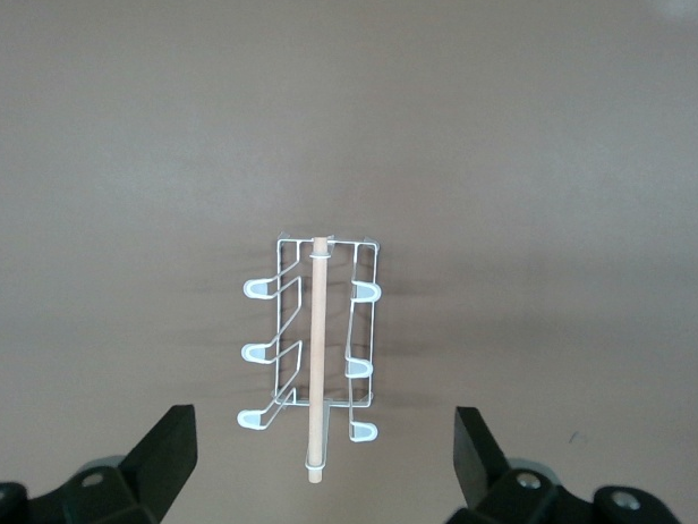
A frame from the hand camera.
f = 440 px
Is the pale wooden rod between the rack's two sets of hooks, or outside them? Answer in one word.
Between
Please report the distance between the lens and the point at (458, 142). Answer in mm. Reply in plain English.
Measured from the camera, the point at (458, 142) is 577 mm away.
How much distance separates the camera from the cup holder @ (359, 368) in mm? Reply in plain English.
From where the picture was taken, the cup holder @ (359, 368) is about 449 mm away.
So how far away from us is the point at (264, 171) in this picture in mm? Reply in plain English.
Measured from the camera, the point at (264, 171) is 582 mm away.
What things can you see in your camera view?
I can see a wire rack with hooks, a light wooden rod, a plain grey-beige surface and my two black gripper fingers.
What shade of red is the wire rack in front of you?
It's white, not red.
